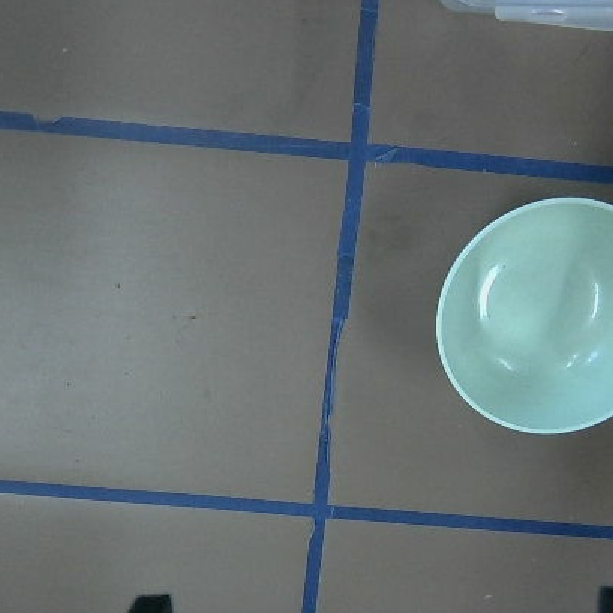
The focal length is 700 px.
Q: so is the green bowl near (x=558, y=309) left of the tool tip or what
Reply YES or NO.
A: NO
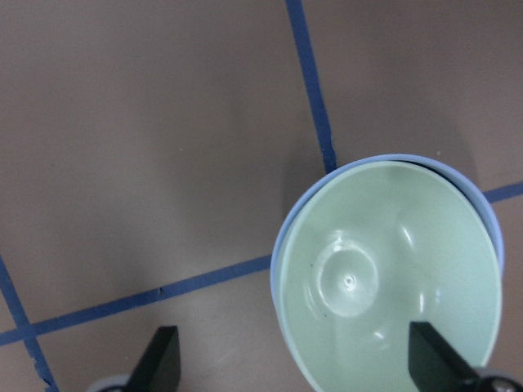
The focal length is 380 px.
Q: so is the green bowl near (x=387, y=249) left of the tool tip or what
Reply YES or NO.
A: NO
